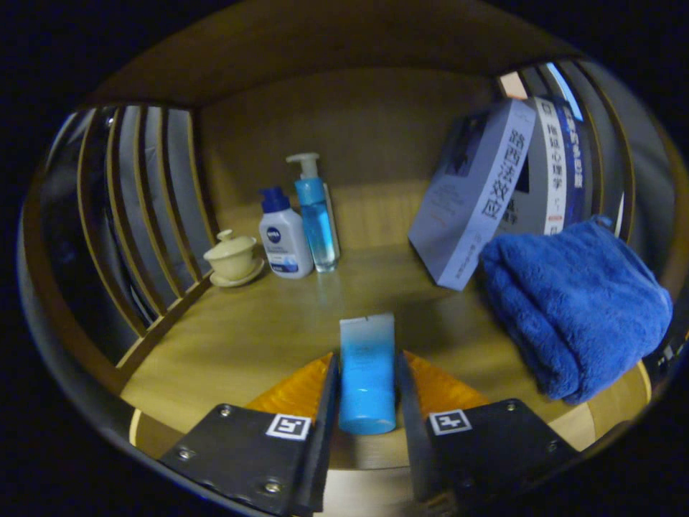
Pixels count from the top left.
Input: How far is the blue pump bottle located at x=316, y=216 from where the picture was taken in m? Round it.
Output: 0.29 meters.
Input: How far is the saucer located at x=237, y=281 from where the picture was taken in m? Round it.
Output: 0.30 meters.
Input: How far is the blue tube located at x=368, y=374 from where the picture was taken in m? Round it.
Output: 0.12 meters.
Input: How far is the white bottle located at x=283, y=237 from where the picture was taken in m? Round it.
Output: 0.28 meters.
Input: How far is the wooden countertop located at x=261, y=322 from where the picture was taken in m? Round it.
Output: 0.22 meters.
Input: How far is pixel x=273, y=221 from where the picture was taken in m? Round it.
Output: 0.27 meters.
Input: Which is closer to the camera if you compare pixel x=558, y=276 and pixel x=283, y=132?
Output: Pixel x=558, y=276.
